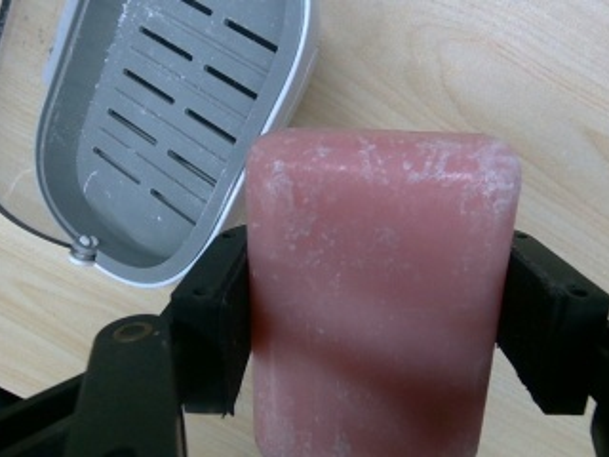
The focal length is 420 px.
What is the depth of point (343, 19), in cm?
16.7
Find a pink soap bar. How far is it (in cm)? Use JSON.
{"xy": [381, 206], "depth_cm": 7.4}
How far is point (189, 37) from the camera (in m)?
0.143
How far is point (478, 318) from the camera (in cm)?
8.0
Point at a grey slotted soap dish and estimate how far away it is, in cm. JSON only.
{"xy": [181, 71], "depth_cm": 14.6}
